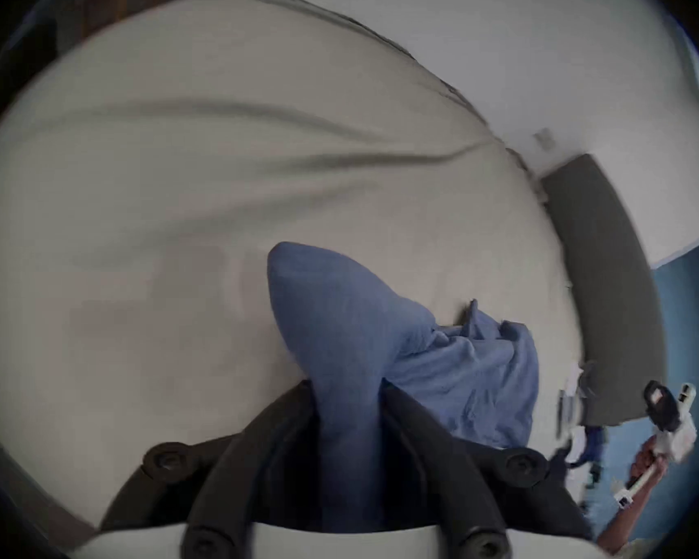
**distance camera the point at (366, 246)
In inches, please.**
8.6 in.

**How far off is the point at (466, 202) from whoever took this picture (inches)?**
14.6 in.

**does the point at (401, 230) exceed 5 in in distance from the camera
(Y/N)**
Y.

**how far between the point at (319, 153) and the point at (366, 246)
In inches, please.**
4.5 in.

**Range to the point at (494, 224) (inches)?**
16.3 in.

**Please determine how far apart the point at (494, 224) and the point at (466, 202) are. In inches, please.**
4.0 in.

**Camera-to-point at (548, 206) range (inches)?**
41.4 in.

